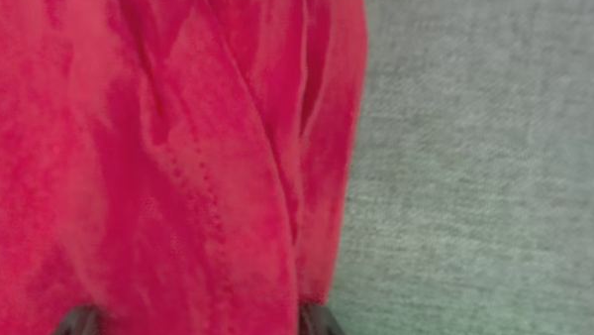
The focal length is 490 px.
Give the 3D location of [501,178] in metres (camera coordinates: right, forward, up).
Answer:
(0.038, 0.103, -0.003)

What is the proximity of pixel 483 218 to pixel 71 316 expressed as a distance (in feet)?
0.264

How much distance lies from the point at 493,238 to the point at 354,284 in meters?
0.027

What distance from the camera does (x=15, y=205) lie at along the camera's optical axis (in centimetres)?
9.2

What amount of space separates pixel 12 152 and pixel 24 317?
0.035 meters

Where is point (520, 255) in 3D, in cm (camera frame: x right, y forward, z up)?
(4.1, 10.1, -1.7)

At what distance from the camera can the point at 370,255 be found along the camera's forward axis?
100mm

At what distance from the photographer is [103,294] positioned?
3.53 inches

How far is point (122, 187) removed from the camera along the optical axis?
0.297 ft

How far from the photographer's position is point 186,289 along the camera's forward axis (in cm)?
8.9

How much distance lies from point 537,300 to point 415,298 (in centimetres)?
2.2

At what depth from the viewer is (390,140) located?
4.07 inches

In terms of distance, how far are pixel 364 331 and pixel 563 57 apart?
6.4 centimetres

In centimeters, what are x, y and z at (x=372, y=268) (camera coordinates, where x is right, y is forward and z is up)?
(1.4, 9.9, -2.0)

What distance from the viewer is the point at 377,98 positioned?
10.5cm

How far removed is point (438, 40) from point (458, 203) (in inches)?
1.27

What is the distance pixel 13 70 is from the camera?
0.315 ft

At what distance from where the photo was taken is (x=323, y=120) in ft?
0.321

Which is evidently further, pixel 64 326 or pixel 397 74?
pixel 397 74
